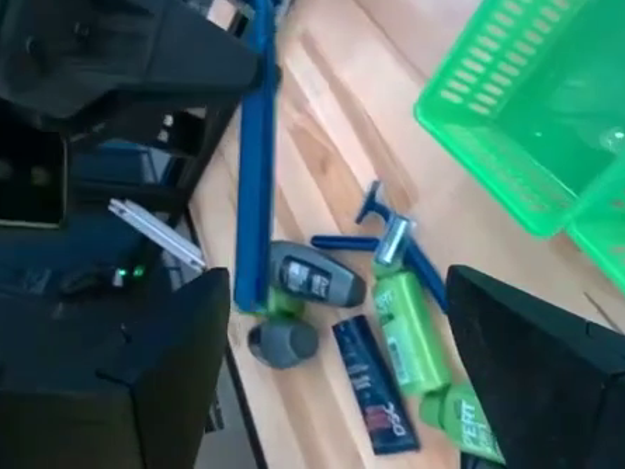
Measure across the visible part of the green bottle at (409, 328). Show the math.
True span ≈ 10.9 cm
Edge pixels: (385, 234), (426, 393)
Apparent span = √((426 − 385)² + (393 − 234)²) = 164 px
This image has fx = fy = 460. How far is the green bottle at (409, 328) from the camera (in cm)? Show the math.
Distance from the camera = focal length × true span ÷ apparent span = 460 × 10.9 ÷ 164 = 30.6 cm
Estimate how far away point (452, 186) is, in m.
0.316
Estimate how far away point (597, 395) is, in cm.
6.0
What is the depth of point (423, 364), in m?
0.297
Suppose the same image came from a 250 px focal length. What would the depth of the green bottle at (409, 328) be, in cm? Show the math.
Distance from the camera = focal length × true span ÷ apparent span = 250 × 10.9 ÷ 164 = 16.6 cm
